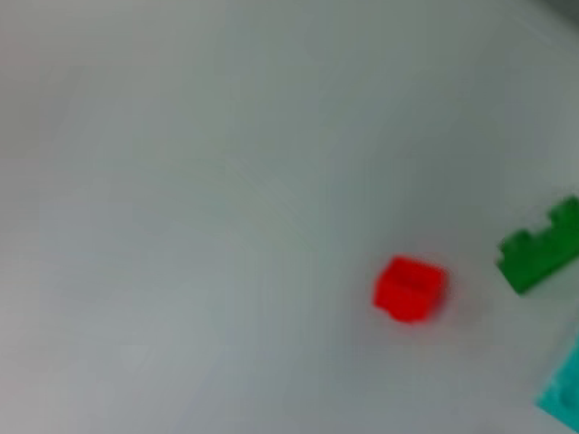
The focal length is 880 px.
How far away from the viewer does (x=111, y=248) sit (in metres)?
0.29

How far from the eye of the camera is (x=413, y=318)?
24.8cm

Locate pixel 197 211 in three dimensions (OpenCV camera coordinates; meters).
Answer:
(-0.030, -0.002, 0.285)

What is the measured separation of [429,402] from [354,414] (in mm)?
23

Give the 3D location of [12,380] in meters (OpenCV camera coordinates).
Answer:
(-0.091, 0.054, 0.295)

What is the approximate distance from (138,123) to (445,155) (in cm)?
10.4

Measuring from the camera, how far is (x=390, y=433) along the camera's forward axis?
0.25m

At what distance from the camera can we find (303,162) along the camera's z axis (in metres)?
0.28

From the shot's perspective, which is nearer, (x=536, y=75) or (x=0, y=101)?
(x=536, y=75)

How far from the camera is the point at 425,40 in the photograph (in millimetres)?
272

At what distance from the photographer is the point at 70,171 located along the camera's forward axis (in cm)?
30.2

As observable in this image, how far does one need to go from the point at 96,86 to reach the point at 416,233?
0.401 feet

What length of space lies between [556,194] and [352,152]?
0.06m

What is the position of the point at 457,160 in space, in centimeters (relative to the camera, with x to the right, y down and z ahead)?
(5.0, -1.7, 26.2)

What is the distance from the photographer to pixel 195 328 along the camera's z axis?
278mm

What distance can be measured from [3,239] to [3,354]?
39 mm

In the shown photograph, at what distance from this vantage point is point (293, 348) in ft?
0.88

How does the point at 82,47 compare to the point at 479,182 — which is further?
the point at 82,47

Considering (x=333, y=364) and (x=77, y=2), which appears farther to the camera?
(x=77, y=2)

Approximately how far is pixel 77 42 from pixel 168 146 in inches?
2.06

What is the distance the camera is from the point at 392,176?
0.878 feet
